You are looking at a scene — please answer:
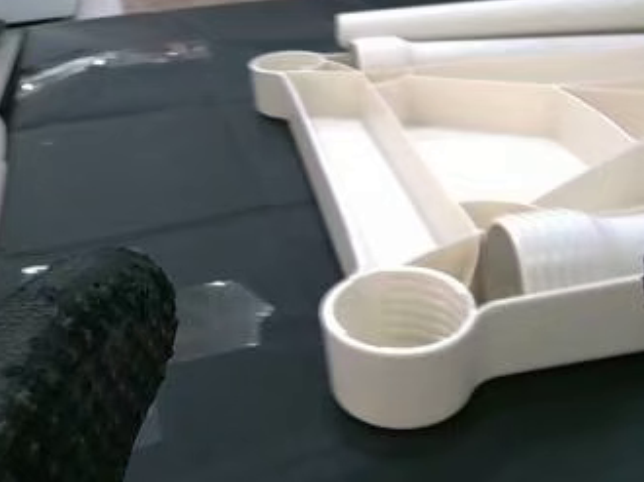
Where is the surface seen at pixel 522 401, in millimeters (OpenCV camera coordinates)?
(68, 54, 269)

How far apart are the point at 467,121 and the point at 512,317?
0.26 m

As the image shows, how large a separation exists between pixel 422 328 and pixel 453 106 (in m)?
0.25

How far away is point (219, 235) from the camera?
15.78 inches

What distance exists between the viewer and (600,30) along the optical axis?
0.55 meters

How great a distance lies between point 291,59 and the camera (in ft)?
1.84

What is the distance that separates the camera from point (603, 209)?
0.35m

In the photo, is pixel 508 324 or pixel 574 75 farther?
pixel 574 75

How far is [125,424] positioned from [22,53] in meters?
0.71

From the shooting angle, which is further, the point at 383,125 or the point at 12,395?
the point at 383,125

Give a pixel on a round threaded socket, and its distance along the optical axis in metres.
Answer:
(399,321), 0.274 metres

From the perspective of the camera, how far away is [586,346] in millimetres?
257

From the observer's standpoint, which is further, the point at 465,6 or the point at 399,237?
the point at 465,6

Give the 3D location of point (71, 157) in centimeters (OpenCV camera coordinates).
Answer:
(-15.6, -5.3, 50.3)

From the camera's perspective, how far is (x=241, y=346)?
12.51 inches

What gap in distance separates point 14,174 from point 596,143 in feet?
1.12

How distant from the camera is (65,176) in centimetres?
47.7

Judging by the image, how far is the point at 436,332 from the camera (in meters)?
0.27
